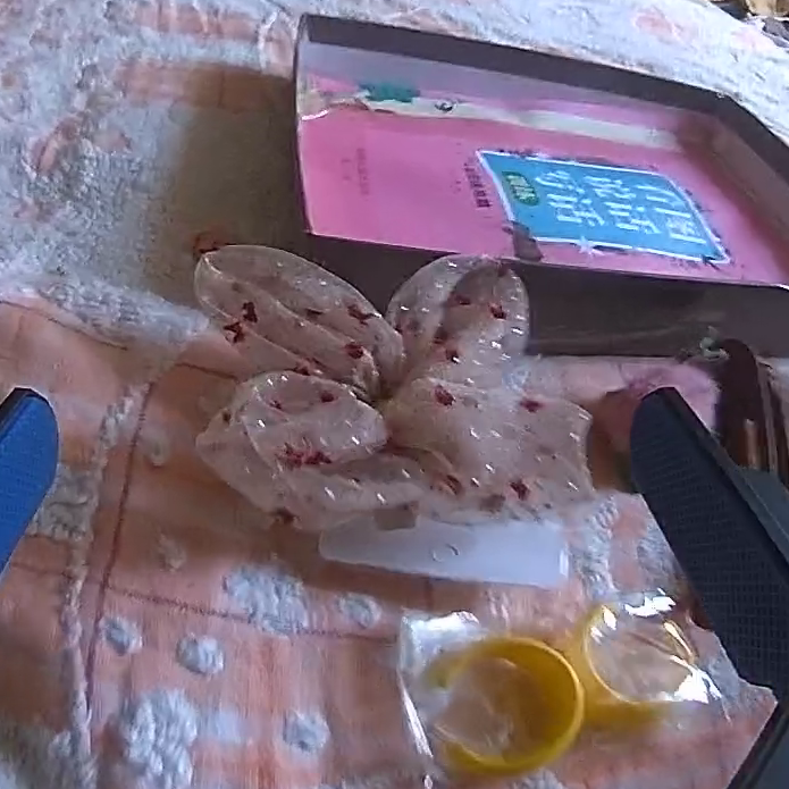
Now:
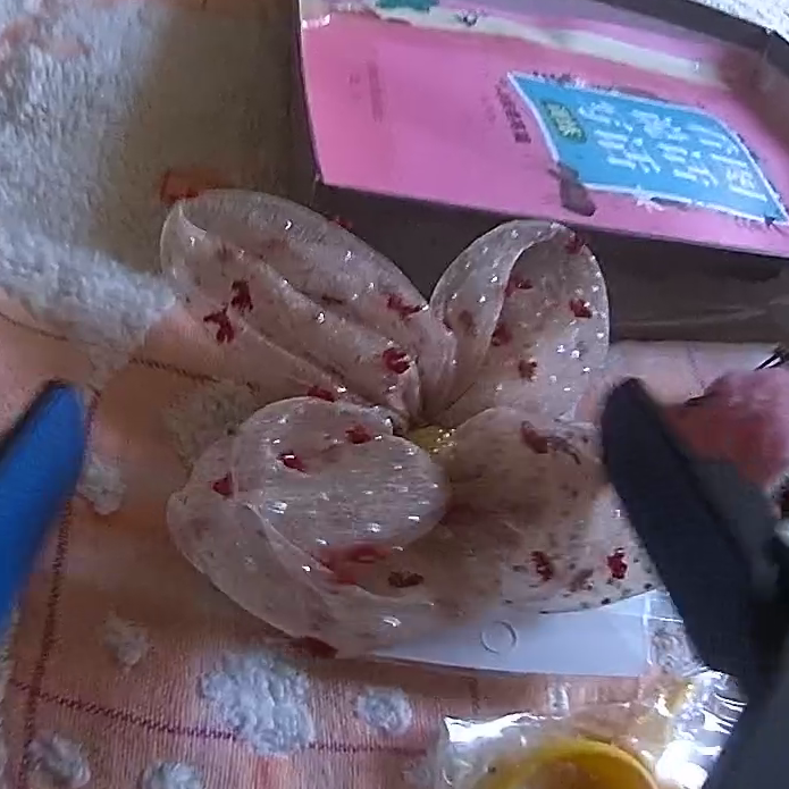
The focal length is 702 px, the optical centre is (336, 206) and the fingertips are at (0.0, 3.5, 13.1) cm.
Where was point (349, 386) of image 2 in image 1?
[325, 370]
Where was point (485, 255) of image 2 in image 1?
[429, 280]
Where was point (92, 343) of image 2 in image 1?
[148, 350]
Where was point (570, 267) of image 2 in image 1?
[499, 286]
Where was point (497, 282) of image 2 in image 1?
[439, 298]
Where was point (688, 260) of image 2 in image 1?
[617, 288]
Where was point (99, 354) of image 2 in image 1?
[153, 358]
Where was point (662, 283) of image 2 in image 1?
[592, 308]
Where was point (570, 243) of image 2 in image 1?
[499, 268]
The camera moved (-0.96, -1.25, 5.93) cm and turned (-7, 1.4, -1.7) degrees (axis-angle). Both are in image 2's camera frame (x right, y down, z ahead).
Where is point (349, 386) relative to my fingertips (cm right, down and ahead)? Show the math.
In image 1: (325, 370)
Lens distortion: small
Without the rotation = (325, 370) rotated by (7, -1.4, 1.7) degrees = (305, 281)
Parallax in y = 281 - 386 = -105 px
Pixels from centre = 281 - 206 = 75 px
Depth = (focal length * move down - pixels from centre * move ahead) / parallax = (702 * (-1.25) - 75 * 5.93) / (-105) = (-877.5 - 444.75) / (-105) = -1322.25 / (-105) = 12.6 cm
Right of the camera = (x - centre x) * depth / focal length = (349 - 336) * 12.6 / 702 = 0.2 cm
Down from the camera = (y - centre y) * depth / focal length = (386 - 206) * 12.6 / 702 = 3.2 cm
Offset = (right, down, depth) - fingertips = (0.2, 3.2, 12.6) - (0.0, 3.5, 13.1) = (0.2, -0.3, -0.5) cm
Between the fingers? yes
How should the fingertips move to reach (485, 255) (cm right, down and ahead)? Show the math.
In image 1: (429, 280)
Lens distortion: small
Without the rotation = (429, 280) rotated by (7, -1.4, 1.7) degrees = (410, 196)
Parallax in x = 410 - 485 = -75 px
Pixels from centre = 410 - 336 = 74 px
Depth = (focal length * move right - pixels from centre * move ahead) / parallax = (702 * (-0.96) - 74 * 5.93) / (-75) = (-673.92 - 438.82) / (-75) = -1112.74 / (-75) = 14.8 cm
Right of the camera = (x - centre x) * depth / focal length = (485 - 336) * 14.8 / 702 = 3.1 cm
Down from the camera = (y - centre y) * depth / focal length = (255 - 206) * 14.8 / 702 = 1.0 cm
Offset = (right, down, depth) - fingertips = (3.1, 1.0, 14.8) - (0.0, 3.5, 13.1) = (3.1, -2.5, 1.7) cm
Between the fingers? no
